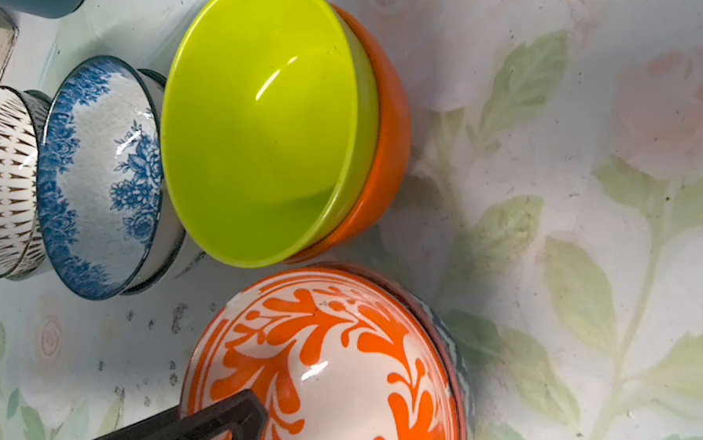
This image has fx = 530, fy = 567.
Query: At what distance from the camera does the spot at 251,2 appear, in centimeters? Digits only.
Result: 23.2
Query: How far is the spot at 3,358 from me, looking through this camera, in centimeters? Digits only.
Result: 51.4
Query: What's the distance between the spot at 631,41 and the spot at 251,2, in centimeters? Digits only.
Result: 16.4
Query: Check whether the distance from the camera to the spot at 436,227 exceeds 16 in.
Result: Nope
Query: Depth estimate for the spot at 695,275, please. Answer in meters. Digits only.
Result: 0.194
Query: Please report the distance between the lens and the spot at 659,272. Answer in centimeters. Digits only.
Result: 20.2
